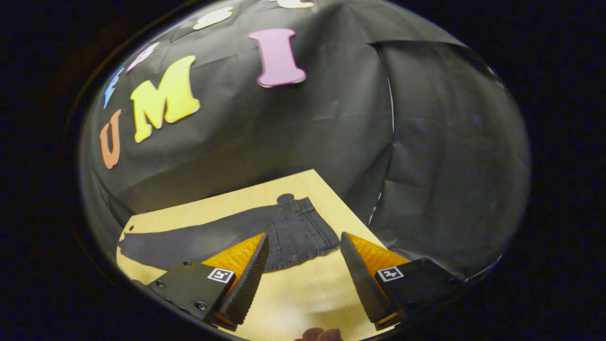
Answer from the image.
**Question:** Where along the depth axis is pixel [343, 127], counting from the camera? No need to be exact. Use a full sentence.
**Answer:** From the viewpoint of this photo, pixel [343, 127] is 55 cm away.

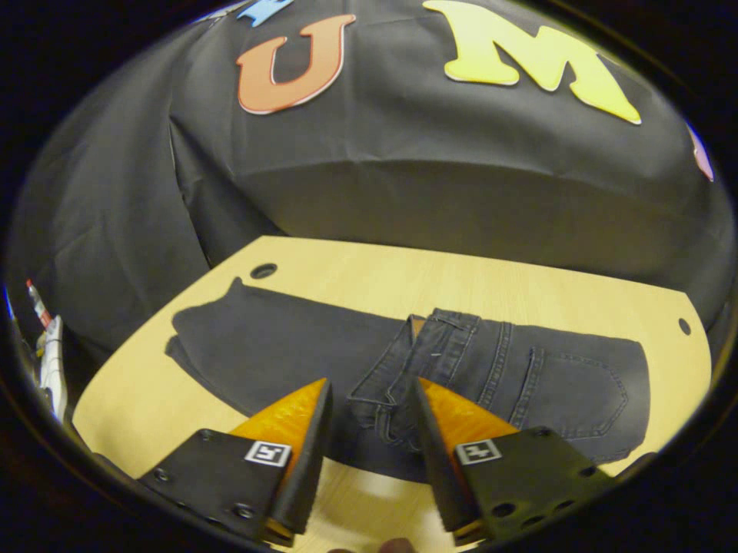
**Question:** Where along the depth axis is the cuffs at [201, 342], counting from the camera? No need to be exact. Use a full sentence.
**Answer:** From the viewpoint of this photo, the cuffs at [201, 342] is 26 cm away.

